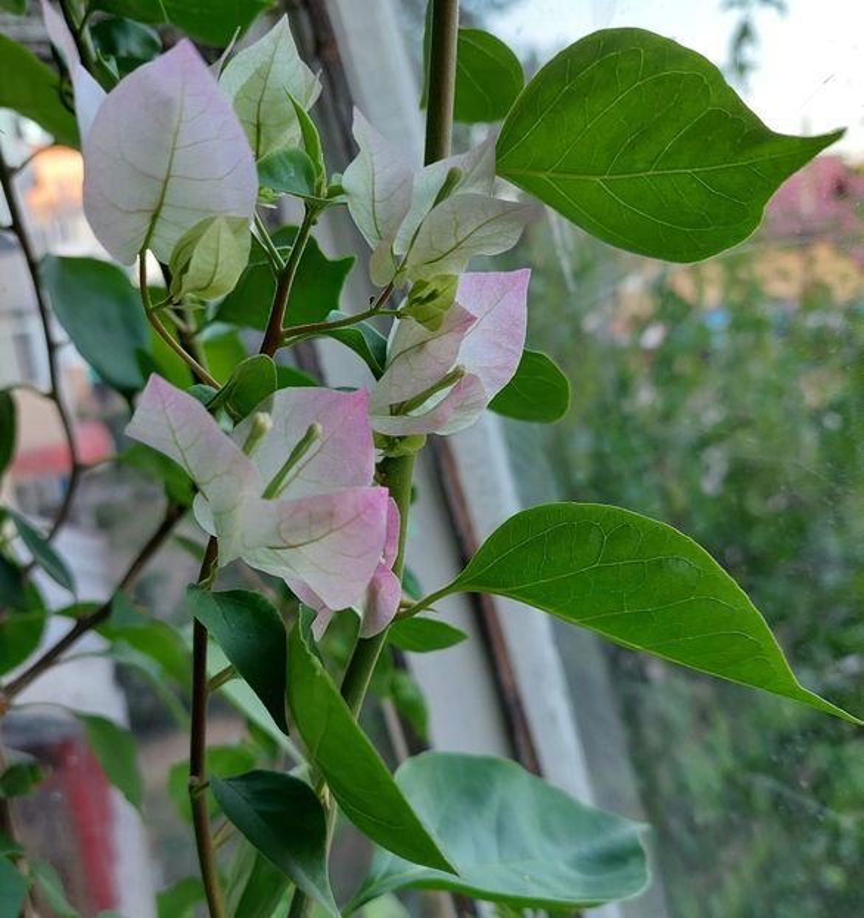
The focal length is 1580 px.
estimated width of the branch near (286, 284): 3 millimetres
the large green leaf near (634, 592) distance from the branch near (286, 284): 92 millimetres
